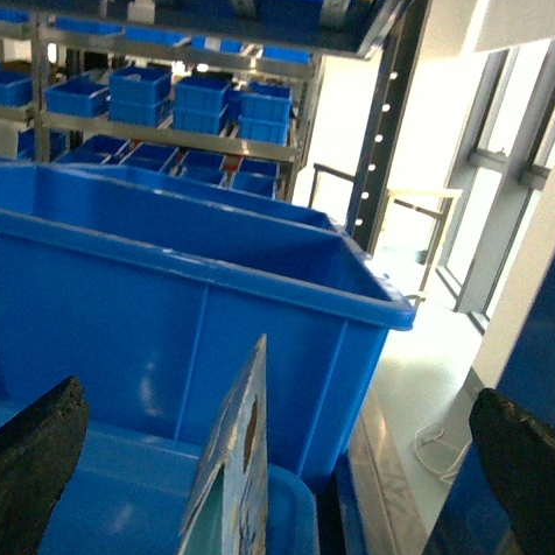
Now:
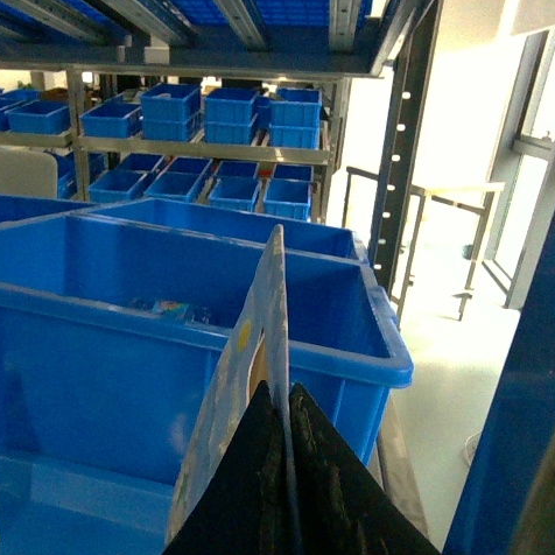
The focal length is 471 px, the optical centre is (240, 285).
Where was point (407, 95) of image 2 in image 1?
[395, 75]
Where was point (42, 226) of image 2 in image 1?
[10, 173]
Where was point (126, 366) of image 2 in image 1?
[112, 301]
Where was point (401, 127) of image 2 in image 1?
[386, 108]
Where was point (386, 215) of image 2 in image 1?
[365, 195]
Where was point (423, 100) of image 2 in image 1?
[410, 83]
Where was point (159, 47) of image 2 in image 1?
[144, 5]
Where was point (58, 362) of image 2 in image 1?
[35, 294]
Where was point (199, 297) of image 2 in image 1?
hidden
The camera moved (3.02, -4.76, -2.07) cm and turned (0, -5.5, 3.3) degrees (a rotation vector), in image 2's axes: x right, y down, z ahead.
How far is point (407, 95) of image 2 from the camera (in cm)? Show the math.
In image 1: (395, 75)
Lens distortion: small
With the camera's turn undone = (395, 75) rotated by (0, 5.5, -3.3) degrees = (434, 57)
Parallax in y = 57 − 95 = -38 px
Pixels from centre = 57 − 285 = -228 px
Depth = (focal length × move down − pixels from centre × move ahead) ÷ parallax = (471 × (-4.76) − (-228) × (-2.07)) ÷ (-38) = (-2241.96 − 471.96) ÷ (-38) = -2713.92 ÷ (-38) = 71.4 cm
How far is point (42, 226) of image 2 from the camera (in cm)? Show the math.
In image 1: (10, 173)
Lens distortion: small
With the camera's turn undone = (10, 173) rotated by (0, 5.5, -3.3) degrees = (58, 189)
Parallax in y = 189 − 226 = -37 px
Pixels from centre = 189 − 285 = -96 px
Depth = (focal length × move down − pixels from centre × move ahead) ÷ parallax = (471 × (-4.76) − (-96) × (-2.07)) ÷ (-37) = (-2241.96 − 198.72) ÷ (-37) = -2440.68 ÷ (-37) = 66.0 cm
